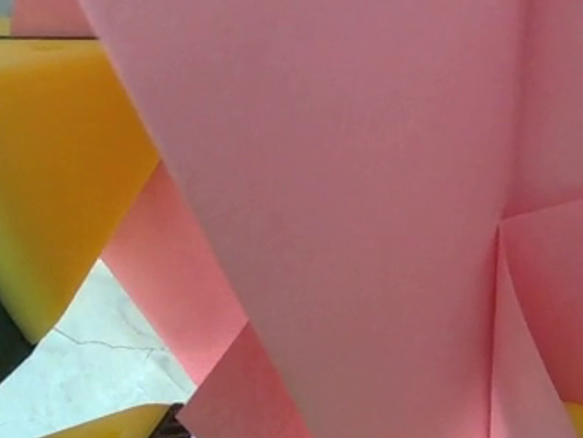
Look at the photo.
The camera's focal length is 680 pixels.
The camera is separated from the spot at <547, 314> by 8 cm.
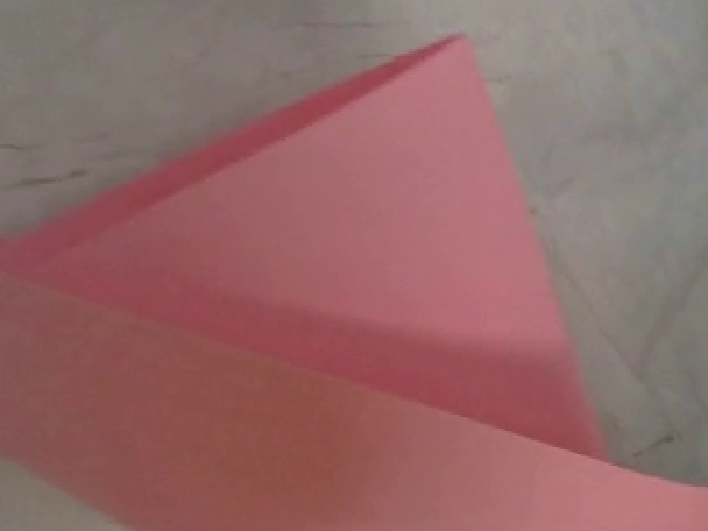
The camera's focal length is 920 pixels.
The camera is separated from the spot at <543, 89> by 16 cm.
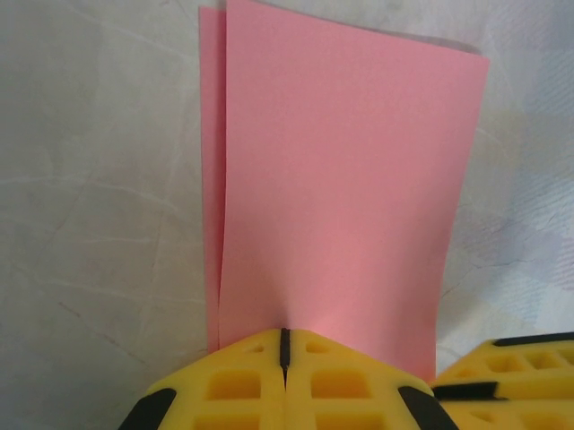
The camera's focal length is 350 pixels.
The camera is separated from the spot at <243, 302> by 8 cm.
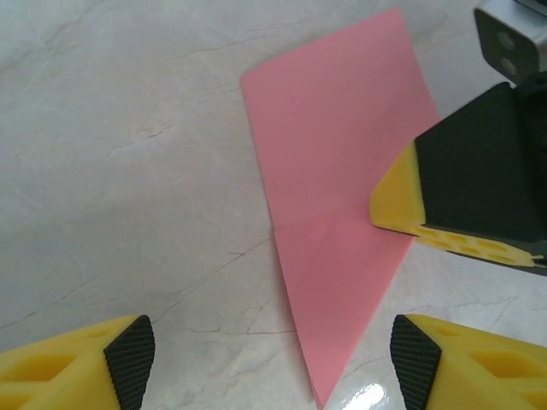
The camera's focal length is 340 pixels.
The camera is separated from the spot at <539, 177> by 11 cm.
